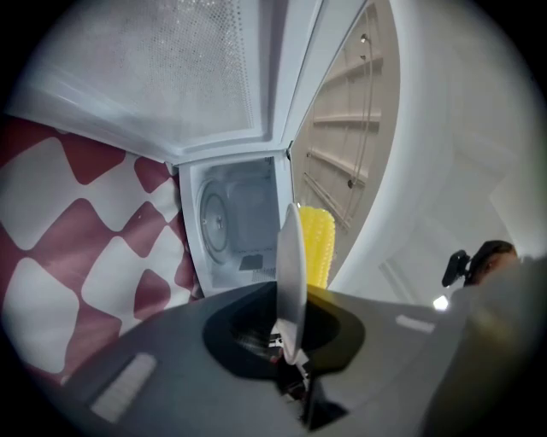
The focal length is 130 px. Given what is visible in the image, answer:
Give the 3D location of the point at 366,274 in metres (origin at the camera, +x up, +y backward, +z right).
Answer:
(-1.414, -2.662, 2.250)

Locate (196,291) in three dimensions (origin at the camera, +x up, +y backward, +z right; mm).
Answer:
(-180, -259, -192)

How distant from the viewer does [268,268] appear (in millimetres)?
359

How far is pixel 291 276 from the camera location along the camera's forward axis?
0.285ft

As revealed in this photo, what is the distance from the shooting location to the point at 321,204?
16.549 ft

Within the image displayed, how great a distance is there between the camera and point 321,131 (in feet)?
13.722

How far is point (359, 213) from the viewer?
1.547 m

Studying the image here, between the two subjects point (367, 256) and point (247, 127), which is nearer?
point (247, 127)

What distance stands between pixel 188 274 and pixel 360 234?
1.935 m

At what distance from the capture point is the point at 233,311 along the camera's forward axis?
0.204 feet

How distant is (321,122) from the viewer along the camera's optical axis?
4038 mm

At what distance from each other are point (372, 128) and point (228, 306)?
3616 millimetres

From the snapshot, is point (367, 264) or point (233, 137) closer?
point (233, 137)

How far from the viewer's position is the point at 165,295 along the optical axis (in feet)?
0.539

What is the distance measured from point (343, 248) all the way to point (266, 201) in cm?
197.9

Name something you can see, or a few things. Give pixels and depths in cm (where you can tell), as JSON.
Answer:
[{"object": "plate", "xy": [291, 255]}, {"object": "corn", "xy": [318, 248], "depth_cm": 11.5}]

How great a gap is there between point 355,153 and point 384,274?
10.710 ft

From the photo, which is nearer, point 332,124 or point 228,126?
point 228,126
